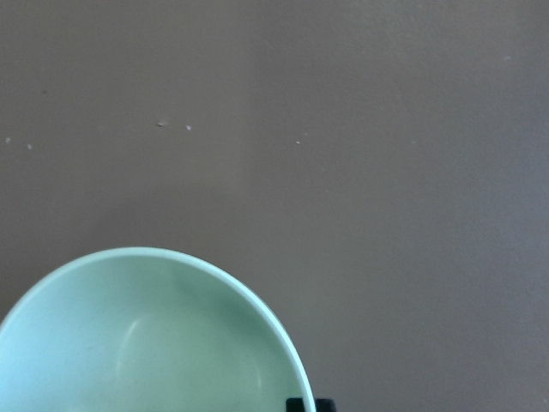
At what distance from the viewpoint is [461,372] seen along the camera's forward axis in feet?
0.615

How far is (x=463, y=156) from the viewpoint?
187mm

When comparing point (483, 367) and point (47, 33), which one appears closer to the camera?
point (483, 367)

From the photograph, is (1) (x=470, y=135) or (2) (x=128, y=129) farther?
(2) (x=128, y=129)

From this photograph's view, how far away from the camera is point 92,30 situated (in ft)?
0.705

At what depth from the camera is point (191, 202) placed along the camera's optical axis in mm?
207

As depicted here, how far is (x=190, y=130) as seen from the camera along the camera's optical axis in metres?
0.207

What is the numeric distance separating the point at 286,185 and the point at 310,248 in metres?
0.034

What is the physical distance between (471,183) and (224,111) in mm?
126

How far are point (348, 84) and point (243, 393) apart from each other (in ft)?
0.514

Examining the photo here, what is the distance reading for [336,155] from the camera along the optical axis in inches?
7.72

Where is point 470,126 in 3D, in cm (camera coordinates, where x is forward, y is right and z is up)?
(18.7, 9.2, 3.7)

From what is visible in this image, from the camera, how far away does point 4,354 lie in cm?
16.1

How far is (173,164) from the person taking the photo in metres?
0.208

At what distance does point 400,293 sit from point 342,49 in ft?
0.403

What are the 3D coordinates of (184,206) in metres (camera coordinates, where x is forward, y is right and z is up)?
(0.208, -0.047, -0.001)

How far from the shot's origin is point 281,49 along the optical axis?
200mm

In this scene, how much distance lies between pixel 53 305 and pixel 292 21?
17.3 centimetres

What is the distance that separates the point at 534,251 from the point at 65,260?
0.238m

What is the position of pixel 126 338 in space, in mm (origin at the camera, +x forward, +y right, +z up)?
(183, -69, -62)

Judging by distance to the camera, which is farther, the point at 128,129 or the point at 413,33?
the point at 128,129
